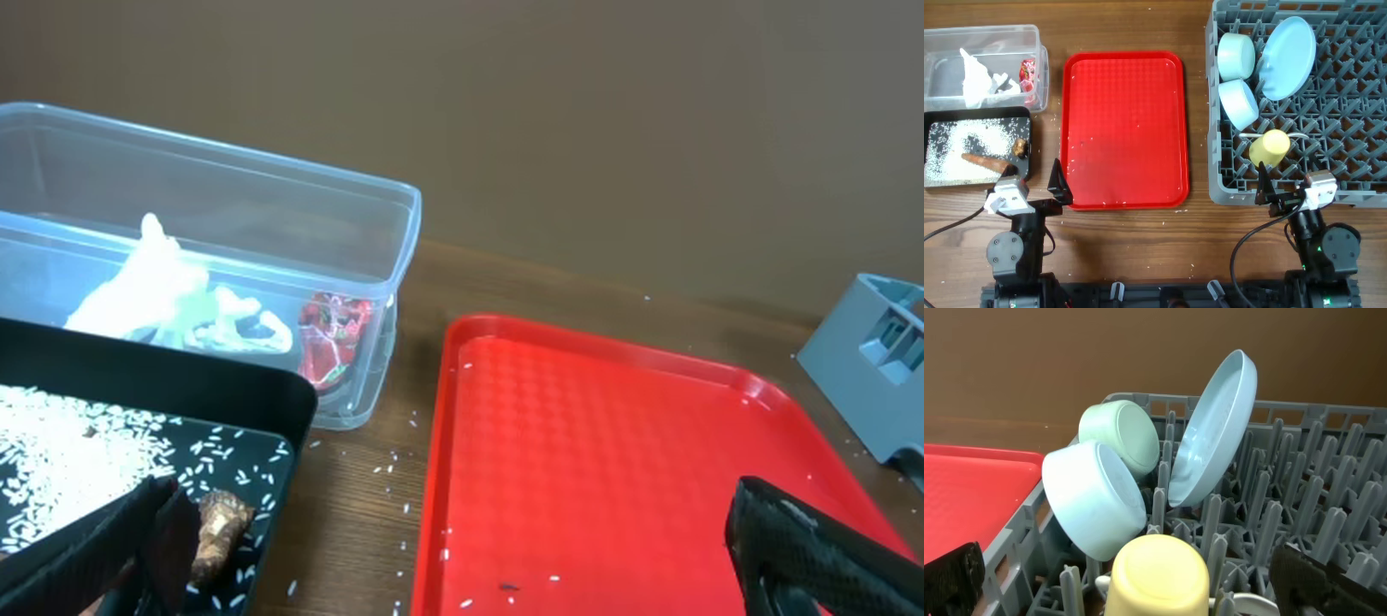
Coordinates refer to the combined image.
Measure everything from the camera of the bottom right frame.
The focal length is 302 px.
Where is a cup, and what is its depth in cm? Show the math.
Location: (1159, 574)
Edge pixels: (1110, 575), (1208, 575)
Span in the image = 1208 − 1110 = 98 px
Real span ≈ 5.7 cm
Depth = focal length × real span ÷ span in the image = 302 × 5.7 ÷ 98 = 17.6 cm
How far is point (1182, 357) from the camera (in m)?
0.568
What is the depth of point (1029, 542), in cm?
24.3
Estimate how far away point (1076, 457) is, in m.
0.267
